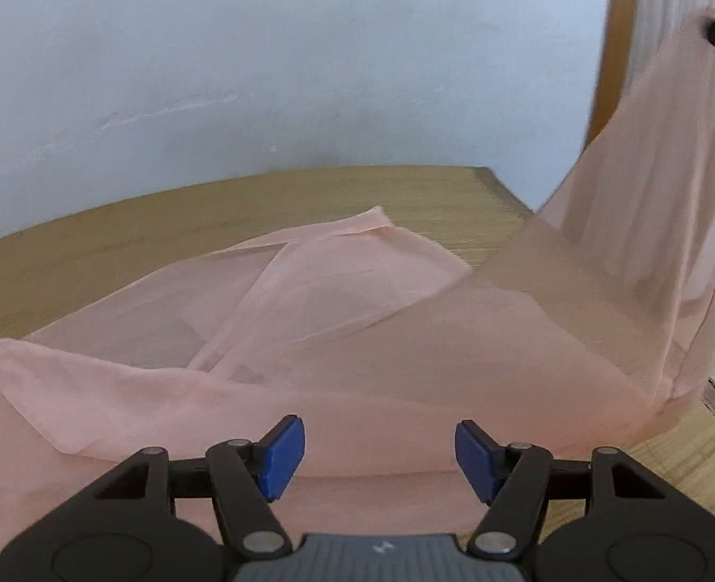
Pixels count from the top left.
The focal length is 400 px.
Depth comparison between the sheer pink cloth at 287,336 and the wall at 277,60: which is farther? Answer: the wall
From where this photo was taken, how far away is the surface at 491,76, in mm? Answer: 777 mm
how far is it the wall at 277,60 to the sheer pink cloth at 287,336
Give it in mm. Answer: 589 mm
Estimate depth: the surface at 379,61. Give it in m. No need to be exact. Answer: 0.72 m
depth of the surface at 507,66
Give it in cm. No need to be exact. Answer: 77 cm
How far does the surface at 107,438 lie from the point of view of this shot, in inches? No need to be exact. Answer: 10 in
